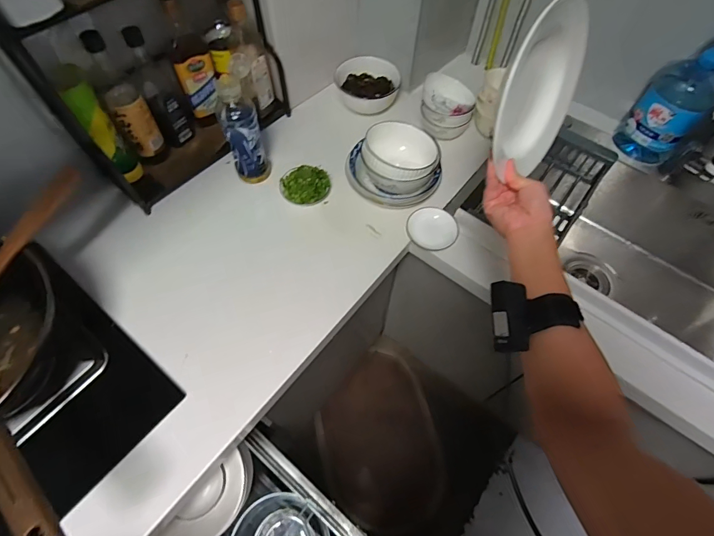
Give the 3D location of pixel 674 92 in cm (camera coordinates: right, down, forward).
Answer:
(63.0, -34.9, 76.7)

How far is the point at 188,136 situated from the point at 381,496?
3.699 ft

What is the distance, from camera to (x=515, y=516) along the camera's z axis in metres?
1.176

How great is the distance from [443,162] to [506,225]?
50.2 centimetres

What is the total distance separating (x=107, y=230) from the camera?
0.745 metres

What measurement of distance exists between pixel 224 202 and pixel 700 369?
2.920 feet

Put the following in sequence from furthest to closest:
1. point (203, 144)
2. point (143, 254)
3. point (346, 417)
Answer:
1. point (346, 417)
2. point (203, 144)
3. point (143, 254)

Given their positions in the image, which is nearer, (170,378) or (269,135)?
(170,378)

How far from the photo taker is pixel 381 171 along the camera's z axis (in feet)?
2.365

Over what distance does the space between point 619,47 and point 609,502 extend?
1.109 metres

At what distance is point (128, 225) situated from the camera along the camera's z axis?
29.69 inches

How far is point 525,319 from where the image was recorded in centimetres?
40.5

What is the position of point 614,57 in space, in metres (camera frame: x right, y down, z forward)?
(0.662, -0.542, 0.991)

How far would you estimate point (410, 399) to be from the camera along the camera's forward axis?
1.351 meters

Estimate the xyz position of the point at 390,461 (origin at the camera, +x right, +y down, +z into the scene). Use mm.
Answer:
(108, 612, 1266)

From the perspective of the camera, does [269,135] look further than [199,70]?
Yes

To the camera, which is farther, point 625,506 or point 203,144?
point 203,144

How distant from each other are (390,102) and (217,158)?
0.408 meters

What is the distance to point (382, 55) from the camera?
89.3cm

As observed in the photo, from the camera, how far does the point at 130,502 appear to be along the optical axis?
547 mm

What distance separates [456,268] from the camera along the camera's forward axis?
740 mm

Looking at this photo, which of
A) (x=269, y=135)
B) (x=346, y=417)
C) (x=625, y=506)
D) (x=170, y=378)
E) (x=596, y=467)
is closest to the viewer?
(x=625, y=506)

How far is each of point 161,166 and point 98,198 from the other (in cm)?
13.4
